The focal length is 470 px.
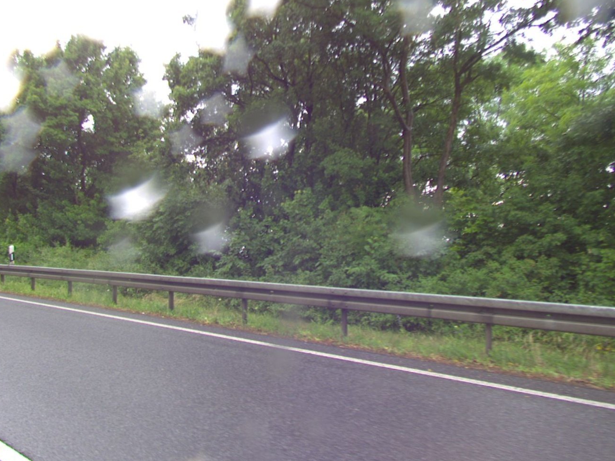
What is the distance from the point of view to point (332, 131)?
1232 centimetres

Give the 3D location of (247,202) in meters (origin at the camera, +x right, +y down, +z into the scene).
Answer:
(-1.67, -0.75, 12.90)

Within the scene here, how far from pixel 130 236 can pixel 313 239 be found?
363 inches

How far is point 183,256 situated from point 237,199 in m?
2.50

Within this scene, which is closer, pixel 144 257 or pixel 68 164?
pixel 144 257

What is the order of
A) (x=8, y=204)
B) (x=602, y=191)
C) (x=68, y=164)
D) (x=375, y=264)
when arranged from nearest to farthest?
(x=375, y=264), (x=602, y=191), (x=68, y=164), (x=8, y=204)

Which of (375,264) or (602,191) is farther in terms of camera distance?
(602,191)

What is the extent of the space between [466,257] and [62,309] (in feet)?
27.2

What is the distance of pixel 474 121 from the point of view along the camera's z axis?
1338 cm

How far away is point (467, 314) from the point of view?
613cm

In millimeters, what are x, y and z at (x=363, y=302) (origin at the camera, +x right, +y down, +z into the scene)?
(775, 1007, 6949)

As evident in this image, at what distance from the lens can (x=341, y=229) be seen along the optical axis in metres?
10.9

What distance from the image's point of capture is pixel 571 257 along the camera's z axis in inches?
333

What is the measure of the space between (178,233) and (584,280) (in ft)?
30.4

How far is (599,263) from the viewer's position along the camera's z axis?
8.01 meters

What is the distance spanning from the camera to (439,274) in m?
9.14

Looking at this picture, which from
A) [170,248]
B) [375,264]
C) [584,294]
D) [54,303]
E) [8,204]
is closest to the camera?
[584,294]

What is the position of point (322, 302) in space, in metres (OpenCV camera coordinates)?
(0.21, 1.07, 7.28)

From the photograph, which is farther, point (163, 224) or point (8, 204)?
point (8, 204)

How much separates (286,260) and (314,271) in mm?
923

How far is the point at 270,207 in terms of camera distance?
12624 millimetres

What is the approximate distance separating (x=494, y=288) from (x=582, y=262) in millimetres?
1539

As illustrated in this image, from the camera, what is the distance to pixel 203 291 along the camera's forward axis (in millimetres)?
8743
